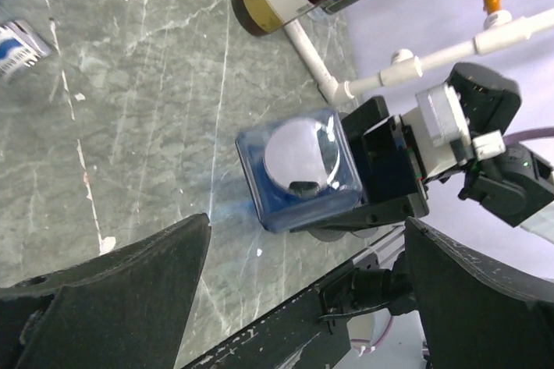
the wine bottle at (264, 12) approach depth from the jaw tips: 37 centimeters
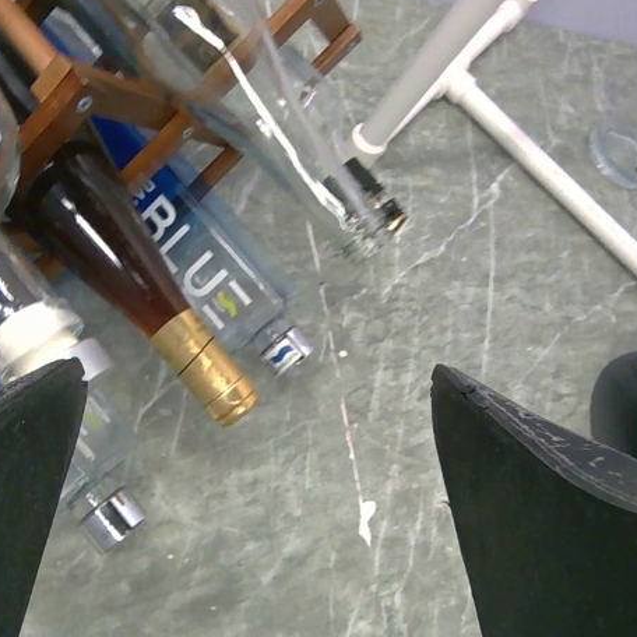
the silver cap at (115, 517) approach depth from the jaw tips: 3 centimeters
